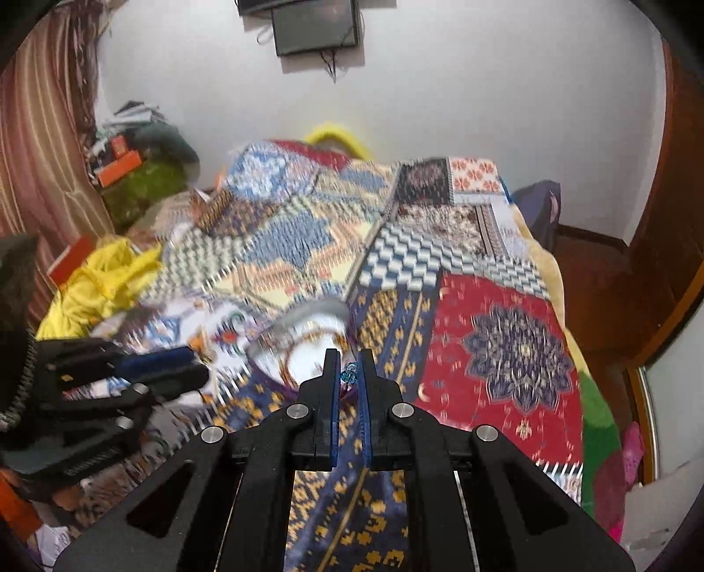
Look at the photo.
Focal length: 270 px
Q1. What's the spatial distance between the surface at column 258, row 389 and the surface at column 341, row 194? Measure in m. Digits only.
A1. 0.438

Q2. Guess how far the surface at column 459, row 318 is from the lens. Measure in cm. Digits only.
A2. 24.0

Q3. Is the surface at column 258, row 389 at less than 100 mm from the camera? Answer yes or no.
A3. no

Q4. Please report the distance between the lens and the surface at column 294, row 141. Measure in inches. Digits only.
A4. 27.3

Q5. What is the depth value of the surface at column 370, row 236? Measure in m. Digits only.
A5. 0.346

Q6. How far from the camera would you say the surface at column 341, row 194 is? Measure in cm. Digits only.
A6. 54.3

